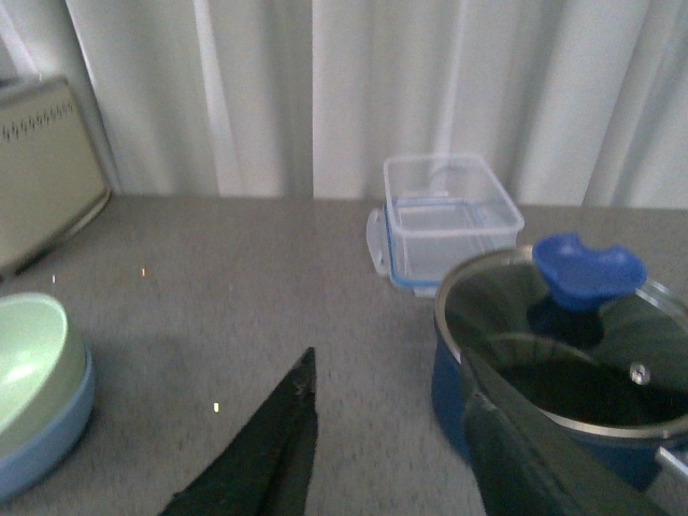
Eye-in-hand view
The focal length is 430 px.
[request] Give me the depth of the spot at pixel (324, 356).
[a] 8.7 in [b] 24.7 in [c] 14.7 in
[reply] c
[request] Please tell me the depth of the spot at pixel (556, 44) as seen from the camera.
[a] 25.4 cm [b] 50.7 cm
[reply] b
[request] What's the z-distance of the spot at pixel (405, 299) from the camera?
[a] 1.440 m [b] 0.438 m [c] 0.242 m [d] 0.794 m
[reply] b
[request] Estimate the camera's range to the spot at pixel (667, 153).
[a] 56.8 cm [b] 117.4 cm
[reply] a
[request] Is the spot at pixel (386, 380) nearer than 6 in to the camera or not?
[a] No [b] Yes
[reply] a
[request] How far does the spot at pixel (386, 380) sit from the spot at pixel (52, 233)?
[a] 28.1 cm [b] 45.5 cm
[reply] b
